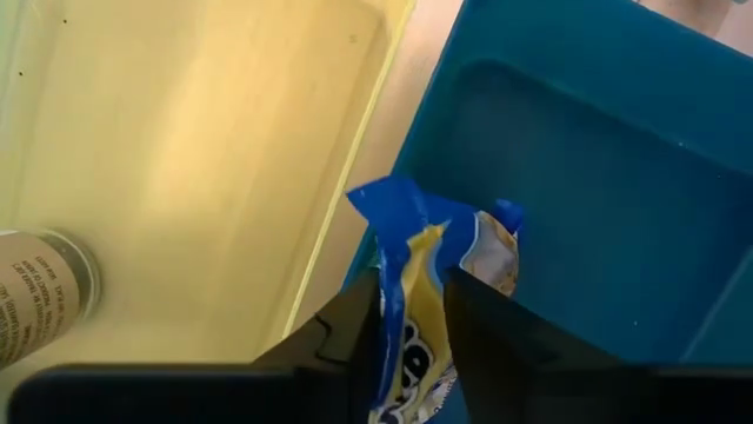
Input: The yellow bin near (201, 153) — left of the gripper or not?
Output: yes
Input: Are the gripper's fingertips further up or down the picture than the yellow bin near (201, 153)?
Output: down
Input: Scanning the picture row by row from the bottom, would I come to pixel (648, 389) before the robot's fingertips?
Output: yes
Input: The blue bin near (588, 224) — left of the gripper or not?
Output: no
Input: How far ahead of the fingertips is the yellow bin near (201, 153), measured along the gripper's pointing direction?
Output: 0.089 metres
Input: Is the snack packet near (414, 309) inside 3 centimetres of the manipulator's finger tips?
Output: yes
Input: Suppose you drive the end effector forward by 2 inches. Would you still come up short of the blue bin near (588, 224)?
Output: yes
